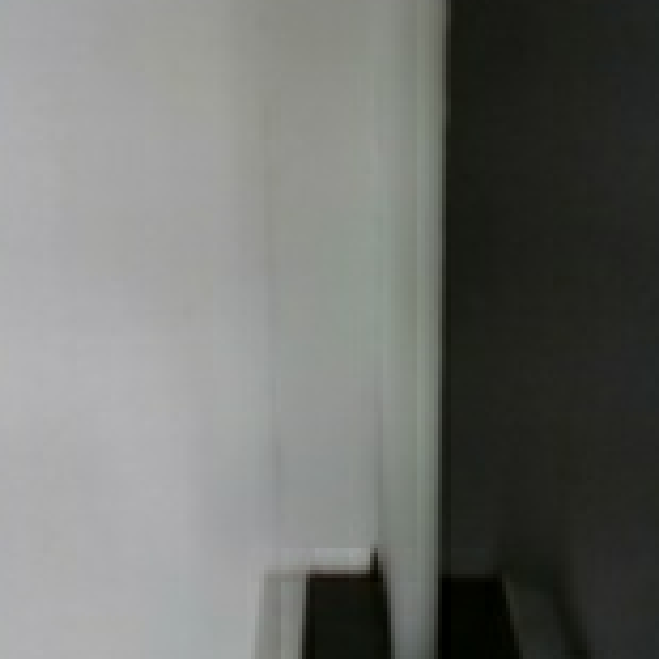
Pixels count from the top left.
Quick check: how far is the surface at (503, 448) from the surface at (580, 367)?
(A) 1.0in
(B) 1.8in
A
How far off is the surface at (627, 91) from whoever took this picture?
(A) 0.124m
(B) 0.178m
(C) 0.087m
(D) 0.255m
B
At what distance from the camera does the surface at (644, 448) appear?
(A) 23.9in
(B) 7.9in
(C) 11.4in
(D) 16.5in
B
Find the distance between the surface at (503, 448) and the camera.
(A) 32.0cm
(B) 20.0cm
B
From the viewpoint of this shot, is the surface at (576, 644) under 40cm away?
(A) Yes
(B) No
A
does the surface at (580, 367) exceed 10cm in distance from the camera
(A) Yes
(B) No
A
